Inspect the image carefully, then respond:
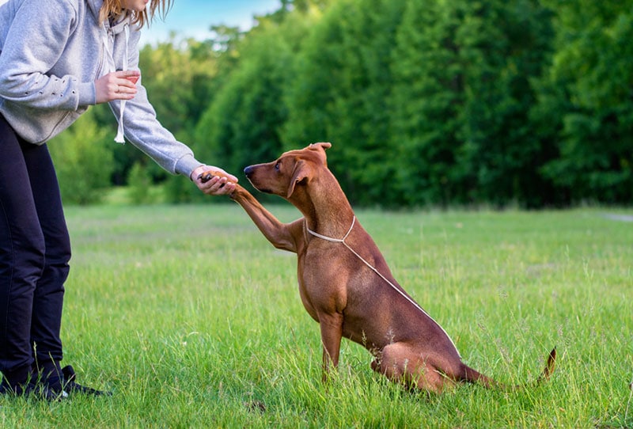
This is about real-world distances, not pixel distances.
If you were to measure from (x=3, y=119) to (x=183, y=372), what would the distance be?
6.28ft

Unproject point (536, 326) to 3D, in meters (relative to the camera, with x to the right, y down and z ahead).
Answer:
(1.74, 0.88, 5.41)

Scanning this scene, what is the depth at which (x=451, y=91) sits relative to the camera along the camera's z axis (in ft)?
98.8

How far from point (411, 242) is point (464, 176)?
18.5 meters

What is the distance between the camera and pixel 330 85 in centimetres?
3741

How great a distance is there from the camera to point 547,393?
3727 mm

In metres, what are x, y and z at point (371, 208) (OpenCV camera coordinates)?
(2.93, -0.32, 36.66)

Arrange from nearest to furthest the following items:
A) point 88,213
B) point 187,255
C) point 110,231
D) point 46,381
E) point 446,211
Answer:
1. point 46,381
2. point 187,255
3. point 110,231
4. point 446,211
5. point 88,213

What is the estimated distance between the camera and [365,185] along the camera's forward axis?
39.0 m

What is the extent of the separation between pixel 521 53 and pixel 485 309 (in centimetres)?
2578

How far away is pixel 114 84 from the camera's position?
3791mm

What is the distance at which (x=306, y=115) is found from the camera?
38781 millimetres

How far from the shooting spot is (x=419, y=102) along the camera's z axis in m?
30.1

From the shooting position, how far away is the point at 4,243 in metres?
3.80

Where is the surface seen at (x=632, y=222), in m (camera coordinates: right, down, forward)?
(7.32, 0.19, 15.91)

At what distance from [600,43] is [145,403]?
24.2m

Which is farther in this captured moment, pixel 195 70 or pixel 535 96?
pixel 195 70

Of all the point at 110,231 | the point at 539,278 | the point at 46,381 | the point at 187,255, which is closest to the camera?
the point at 46,381

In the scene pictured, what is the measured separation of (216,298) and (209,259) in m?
3.93

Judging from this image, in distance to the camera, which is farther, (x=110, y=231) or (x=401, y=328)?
(x=110, y=231)

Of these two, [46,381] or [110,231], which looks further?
[110,231]

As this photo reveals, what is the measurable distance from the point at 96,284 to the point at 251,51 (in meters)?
48.3

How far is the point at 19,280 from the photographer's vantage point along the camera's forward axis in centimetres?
384
